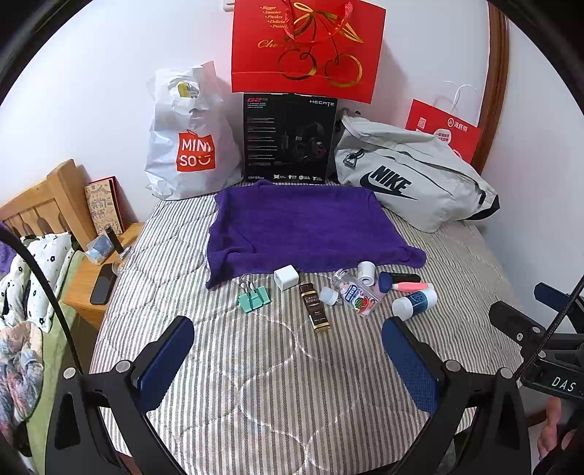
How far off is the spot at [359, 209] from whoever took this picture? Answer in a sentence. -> The camera is 48.6 centimetres from the spot at [359, 209].
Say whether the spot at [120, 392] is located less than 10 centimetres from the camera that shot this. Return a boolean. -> True
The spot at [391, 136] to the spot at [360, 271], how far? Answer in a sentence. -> I get 32.6 centimetres.
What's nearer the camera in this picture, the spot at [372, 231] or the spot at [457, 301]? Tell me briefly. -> Going with the spot at [457, 301].
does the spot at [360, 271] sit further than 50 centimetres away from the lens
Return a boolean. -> False
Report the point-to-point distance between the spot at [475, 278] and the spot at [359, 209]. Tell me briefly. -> Around 32.1 centimetres, point to point.
